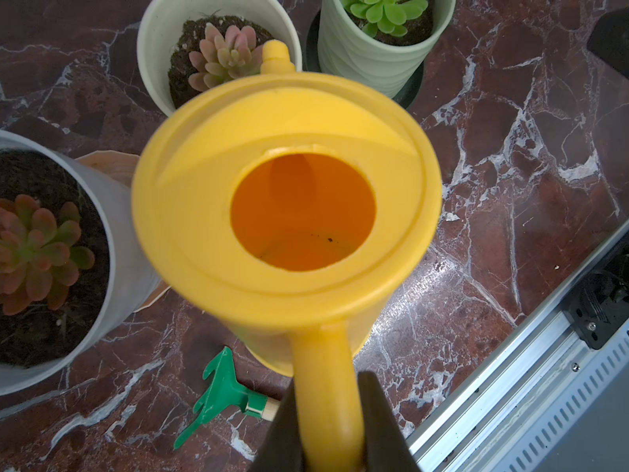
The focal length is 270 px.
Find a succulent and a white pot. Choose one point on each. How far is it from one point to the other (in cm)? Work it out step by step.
Succulent: pixel (26, 258), depth ~ 14.8 cm
White pot: pixel (166, 15), depth ~ 17.5 cm
Gap in the image plane ~ 16.1 cm
Depth gap = 17.5 - 14.8 = 2.7 cm
Distance = sqrt(gap in the image plane**2 + depth gap**2) = sqrt(16.1**2 + 2.7**2) = 16.3 cm
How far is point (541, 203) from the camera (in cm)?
32.6
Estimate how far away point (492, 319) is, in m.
0.31
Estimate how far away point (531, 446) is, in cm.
31.5
